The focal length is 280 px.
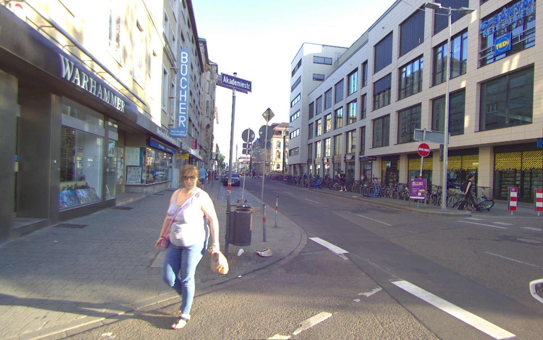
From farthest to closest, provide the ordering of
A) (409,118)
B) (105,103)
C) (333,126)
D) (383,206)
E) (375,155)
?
(409,118)
(333,126)
(375,155)
(383,206)
(105,103)

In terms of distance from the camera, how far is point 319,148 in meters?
55.1

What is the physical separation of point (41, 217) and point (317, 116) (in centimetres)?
5471

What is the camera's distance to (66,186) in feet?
25.0

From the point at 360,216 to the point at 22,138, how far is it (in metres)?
9.63

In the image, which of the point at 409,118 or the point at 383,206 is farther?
the point at 409,118

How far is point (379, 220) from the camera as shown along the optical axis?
9.22 meters

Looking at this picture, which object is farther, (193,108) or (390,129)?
(193,108)

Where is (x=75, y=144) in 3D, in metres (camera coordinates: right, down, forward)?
(-6.14, -0.82, 8.62)

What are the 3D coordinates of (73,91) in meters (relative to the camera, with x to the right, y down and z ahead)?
(-4.61, -1.79, 6.42)

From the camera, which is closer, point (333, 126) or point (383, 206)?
point (383, 206)

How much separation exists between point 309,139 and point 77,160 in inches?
2174

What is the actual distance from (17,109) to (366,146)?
33624 millimetres

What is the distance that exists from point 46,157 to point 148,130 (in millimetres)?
6994

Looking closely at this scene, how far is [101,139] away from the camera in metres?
8.61

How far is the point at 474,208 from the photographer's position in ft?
39.6

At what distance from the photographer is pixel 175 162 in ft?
80.0

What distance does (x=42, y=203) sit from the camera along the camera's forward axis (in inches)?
240

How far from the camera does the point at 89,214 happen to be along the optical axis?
787cm

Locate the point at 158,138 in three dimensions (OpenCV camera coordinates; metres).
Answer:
(-6.54, -1.85, 15.81)

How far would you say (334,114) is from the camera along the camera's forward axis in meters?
49.6

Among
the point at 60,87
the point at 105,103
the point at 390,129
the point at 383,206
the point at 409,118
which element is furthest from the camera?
the point at 409,118

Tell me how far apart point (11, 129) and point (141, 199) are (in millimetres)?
7290
